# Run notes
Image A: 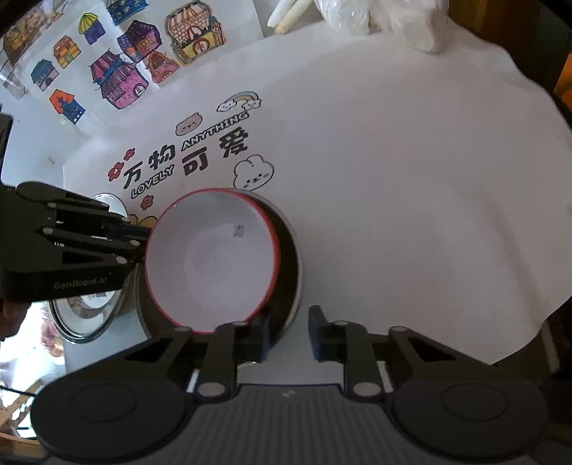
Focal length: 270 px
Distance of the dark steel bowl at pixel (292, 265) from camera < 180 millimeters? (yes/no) yes
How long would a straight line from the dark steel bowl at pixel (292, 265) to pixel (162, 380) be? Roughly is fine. 79 millimeters
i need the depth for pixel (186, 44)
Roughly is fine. 290 millimeters
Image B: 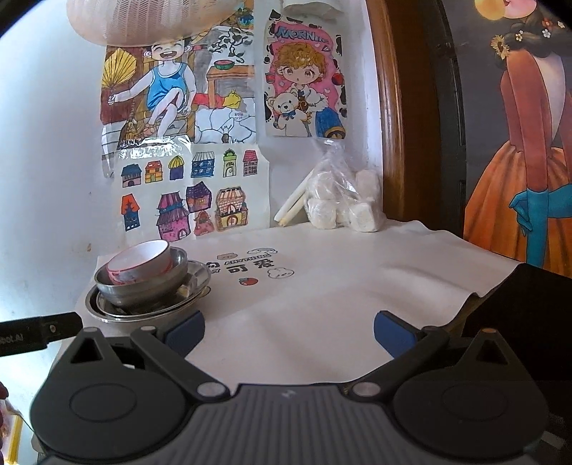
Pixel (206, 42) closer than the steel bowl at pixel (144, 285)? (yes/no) no
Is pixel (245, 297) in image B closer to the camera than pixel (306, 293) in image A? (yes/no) no
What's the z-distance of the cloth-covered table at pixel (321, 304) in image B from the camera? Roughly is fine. 311 millimeters
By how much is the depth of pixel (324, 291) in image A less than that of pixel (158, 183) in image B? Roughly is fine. 332 millimeters
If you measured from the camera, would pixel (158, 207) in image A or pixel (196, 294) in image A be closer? pixel (196, 294) in image A
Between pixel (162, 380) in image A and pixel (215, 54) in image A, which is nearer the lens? pixel (162, 380) in image A
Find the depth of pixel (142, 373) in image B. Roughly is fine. 55 millimeters
